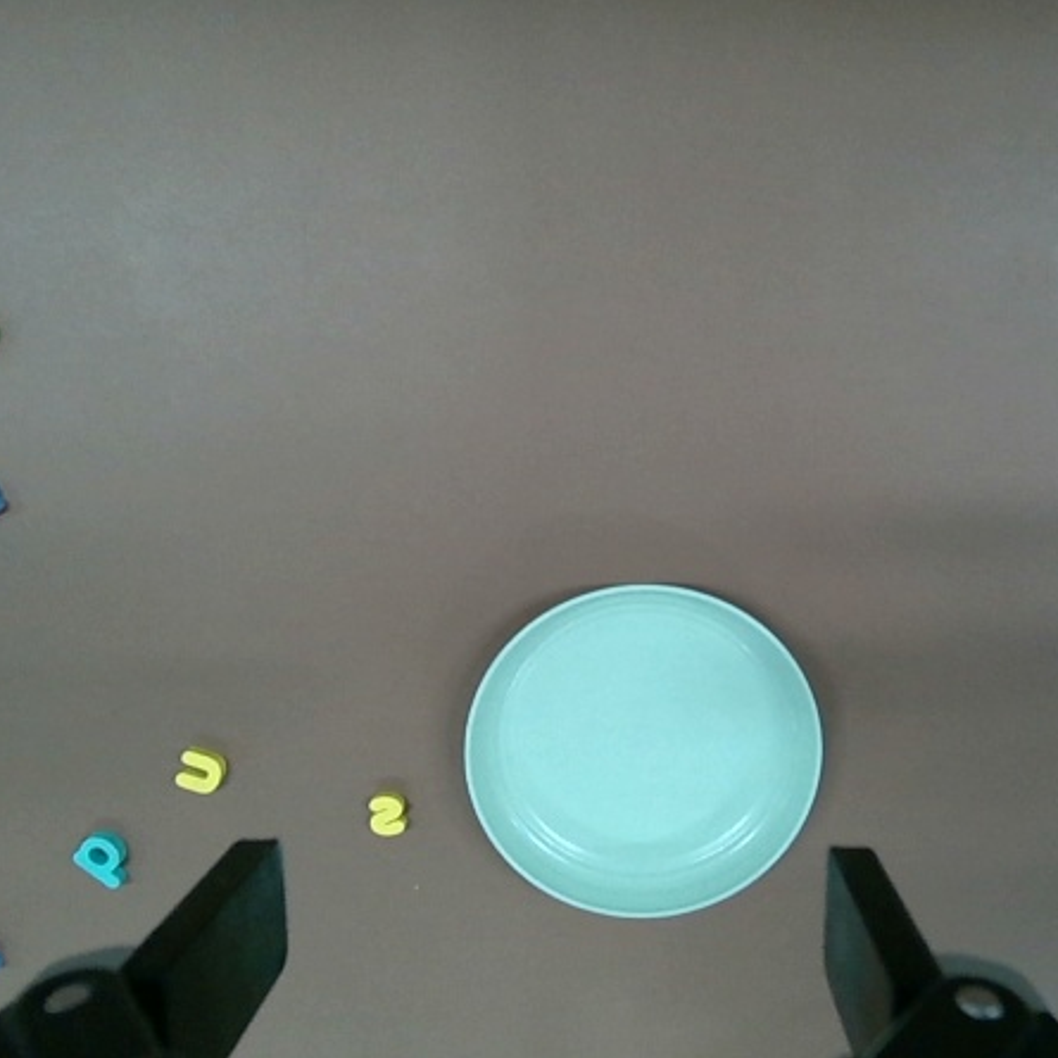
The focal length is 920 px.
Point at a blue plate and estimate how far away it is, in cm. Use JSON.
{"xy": [643, 735], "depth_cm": 52.7}
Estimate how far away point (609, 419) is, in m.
0.50
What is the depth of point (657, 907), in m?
0.53
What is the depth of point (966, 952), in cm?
55.9
